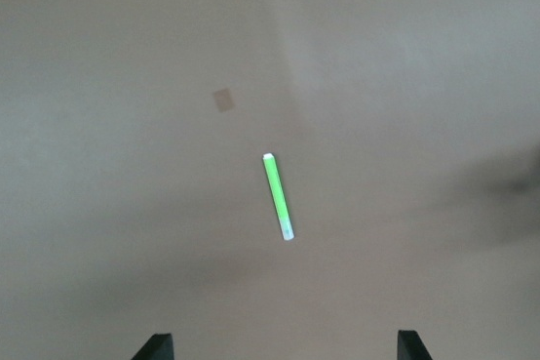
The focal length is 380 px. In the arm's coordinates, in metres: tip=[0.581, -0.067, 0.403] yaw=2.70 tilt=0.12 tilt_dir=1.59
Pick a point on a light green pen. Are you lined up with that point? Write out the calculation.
Light green pen: pixel (267, 159)
Spot straight below the gripper: (289, 183)
Error right in the image ≈ -0.031 m
Error up in the image ≈ 0.037 m
Image right, in the arm's axes = (cos(yaw), sin(yaw)) = (cos(2.70), sin(2.70)) = (-0.904, 0.427)
Image up, in the arm's axes = (-sin(yaw), cos(yaw)) = (-0.427, -0.904)
Move = error right × image right + error up × image up = -0.031 × (-0.904, 0.427) + 0.037 × (-0.427, -0.904) = (0.012, -0.047) m
Target = tip + move = (0.581, -0.067) + (0.012, -0.047) = (0.593, -0.114) m
Length of the move = √(0.012² + (-0.047)²) = 0.049 m
Lined up (within 0.02 m)? 0.049 ≥ 0.02, so no
